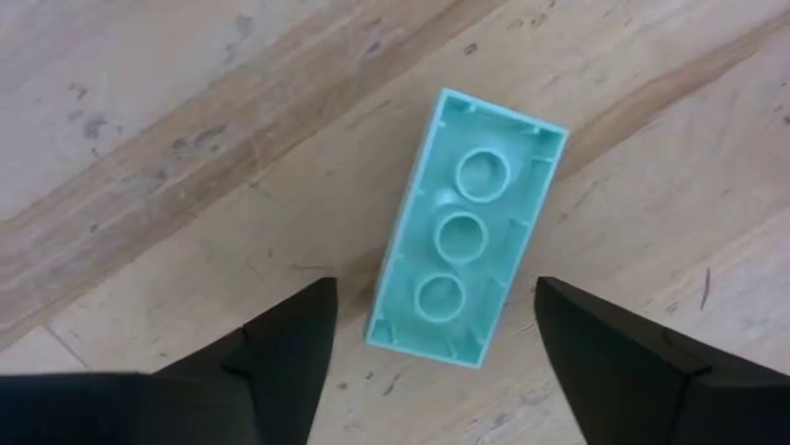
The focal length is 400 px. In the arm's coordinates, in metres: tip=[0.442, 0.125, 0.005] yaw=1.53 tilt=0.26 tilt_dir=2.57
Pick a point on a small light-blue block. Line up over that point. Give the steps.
Small light-blue block: pixel (491, 148)
Going straight down, the gripper lands at: (435, 294)
Error right in the picture ≈ 0.009 m
Error up in the picture ≈ 0.038 m
Picture right, in the arm's axes = (cos(yaw), sin(yaw)) = (cos(1.53), sin(1.53)) = (0.041, 0.999)
Picture up, in the arm's axes = (-sin(yaw), cos(yaw)) = (-0.999, 0.041)
Move = error right * picture right + error up * picture up = 0.009 * (0.041, 0.999) + 0.038 * (-0.999, 0.041) = (-0.038, 0.011) m
Target = tip + move = (0.442, 0.125) + (-0.038, 0.011) = (0.404, 0.136) m
Distance to move = sqrt((-0.038)^2 + 0.011^2) = 0.040 m
Lined up already (within 0.02 m)? 0.040 >= 0.02, so no
